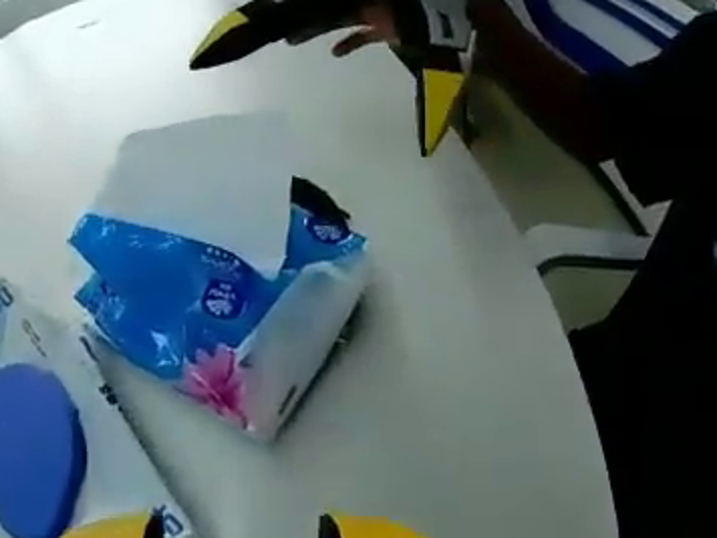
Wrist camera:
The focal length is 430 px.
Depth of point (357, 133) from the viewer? 344 mm.
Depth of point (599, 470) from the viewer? 174 mm.
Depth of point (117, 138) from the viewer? 355 mm.
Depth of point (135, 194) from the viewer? 170 mm.
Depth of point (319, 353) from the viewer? 185 mm.
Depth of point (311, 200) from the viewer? 270 mm.
